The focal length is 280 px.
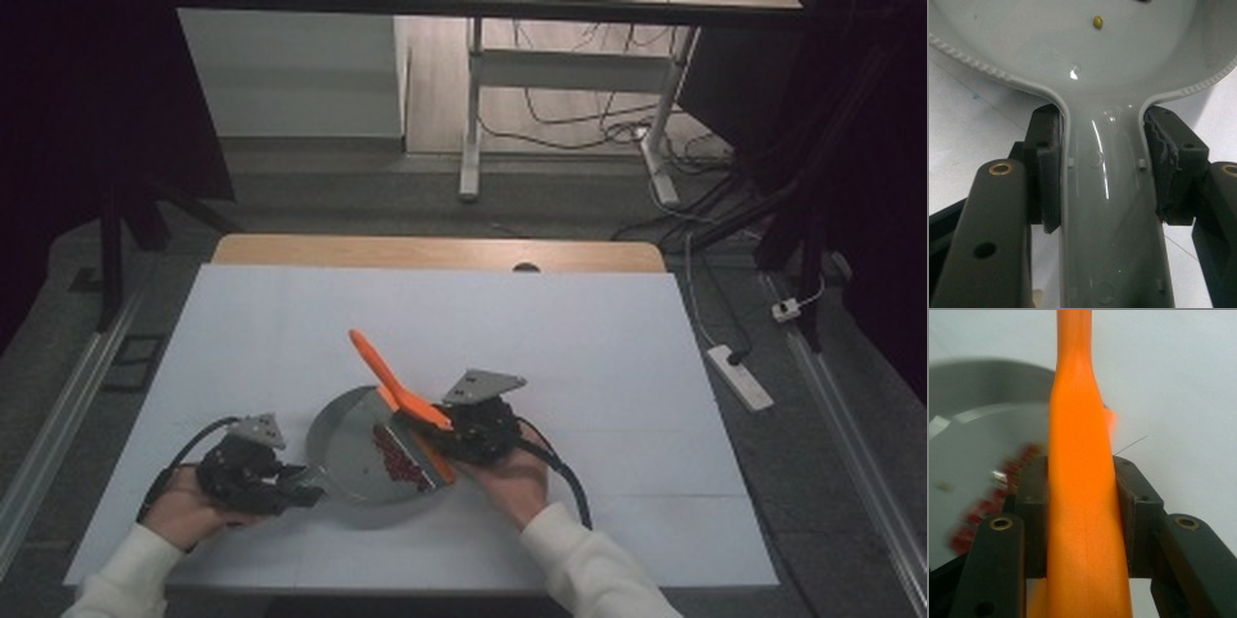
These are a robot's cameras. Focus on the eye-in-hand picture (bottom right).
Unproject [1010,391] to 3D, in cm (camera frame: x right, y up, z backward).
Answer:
(-5.7, 5.7, -21.3)

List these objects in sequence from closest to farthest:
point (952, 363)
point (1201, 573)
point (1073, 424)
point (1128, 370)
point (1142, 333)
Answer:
point (1201, 573), point (1073, 424), point (952, 363), point (1128, 370), point (1142, 333)

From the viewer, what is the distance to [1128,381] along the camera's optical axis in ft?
0.795

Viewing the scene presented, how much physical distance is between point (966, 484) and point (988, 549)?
0.129 metres

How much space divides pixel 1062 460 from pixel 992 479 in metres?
0.100

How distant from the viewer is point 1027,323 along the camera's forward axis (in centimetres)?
29.9

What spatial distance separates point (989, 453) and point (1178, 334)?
0.730 feet

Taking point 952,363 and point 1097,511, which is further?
point 952,363

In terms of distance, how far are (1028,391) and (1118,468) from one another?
142mm

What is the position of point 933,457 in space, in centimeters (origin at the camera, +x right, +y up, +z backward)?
(-10.6, 0.5, -18.7)

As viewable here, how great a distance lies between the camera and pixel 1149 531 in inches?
3.09

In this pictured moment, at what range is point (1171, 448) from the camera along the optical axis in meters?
0.200

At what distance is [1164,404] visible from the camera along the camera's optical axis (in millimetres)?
226

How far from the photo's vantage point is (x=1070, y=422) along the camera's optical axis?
109 mm

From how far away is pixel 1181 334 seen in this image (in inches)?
11.35

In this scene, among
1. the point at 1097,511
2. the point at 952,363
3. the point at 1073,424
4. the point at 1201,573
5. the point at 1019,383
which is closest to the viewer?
the point at 1201,573

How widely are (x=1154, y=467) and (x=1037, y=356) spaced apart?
15.6cm

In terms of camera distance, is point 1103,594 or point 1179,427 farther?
point 1179,427

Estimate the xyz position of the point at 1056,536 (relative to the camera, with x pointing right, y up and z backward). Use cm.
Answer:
(-0.8, -2.1, -7.9)

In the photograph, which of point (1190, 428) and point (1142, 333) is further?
point (1142, 333)

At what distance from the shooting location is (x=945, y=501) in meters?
0.167

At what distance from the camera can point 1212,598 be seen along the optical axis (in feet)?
0.165

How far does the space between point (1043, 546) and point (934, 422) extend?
172mm
